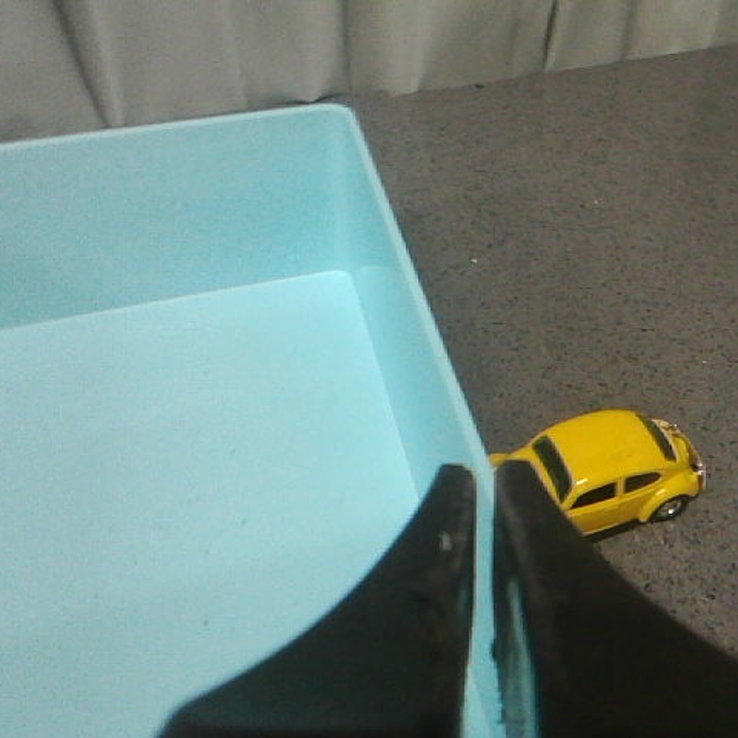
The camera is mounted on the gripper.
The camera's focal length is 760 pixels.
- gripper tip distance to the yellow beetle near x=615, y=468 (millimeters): 204
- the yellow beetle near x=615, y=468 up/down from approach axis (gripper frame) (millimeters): 88 down
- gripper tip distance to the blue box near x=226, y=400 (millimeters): 286
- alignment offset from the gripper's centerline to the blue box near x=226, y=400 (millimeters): 122 left and 88 down
